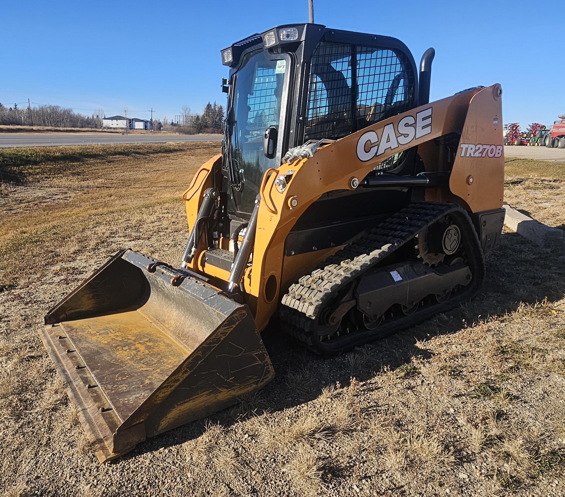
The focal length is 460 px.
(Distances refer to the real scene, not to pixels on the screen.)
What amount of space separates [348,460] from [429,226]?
8.54 feet

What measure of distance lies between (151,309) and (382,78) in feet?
10.1

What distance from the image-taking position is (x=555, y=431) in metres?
2.91

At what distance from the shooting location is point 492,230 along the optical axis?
18.2ft

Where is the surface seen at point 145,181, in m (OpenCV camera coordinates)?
(-5.68, -2.77, 18.98)

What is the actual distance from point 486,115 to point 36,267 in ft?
21.0

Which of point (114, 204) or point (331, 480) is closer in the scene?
point (331, 480)

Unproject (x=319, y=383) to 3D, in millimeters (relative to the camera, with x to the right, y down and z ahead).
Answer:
(279, 1029, 3477)

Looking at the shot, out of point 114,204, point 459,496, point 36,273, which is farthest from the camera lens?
point 114,204

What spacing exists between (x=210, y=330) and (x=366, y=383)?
4.10 feet

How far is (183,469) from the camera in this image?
2.63 meters

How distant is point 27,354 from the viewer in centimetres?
401

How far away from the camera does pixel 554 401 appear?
3242 mm

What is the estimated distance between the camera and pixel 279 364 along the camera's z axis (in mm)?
3801

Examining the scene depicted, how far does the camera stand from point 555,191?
1152cm

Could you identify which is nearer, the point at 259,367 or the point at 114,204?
the point at 259,367

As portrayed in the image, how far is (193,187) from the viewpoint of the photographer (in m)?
5.00

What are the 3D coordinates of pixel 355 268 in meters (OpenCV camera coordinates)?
(0.58, 0.16, 3.67)

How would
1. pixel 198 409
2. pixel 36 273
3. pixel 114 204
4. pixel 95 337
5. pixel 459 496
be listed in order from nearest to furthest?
pixel 459 496, pixel 198 409, pixel 95 337, pixel 36 273, pixel 114 204

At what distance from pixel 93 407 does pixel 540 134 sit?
130 ft

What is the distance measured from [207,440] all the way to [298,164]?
6.72 feet

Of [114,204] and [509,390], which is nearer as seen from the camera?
[509,390]

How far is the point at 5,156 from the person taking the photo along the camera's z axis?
17969mm
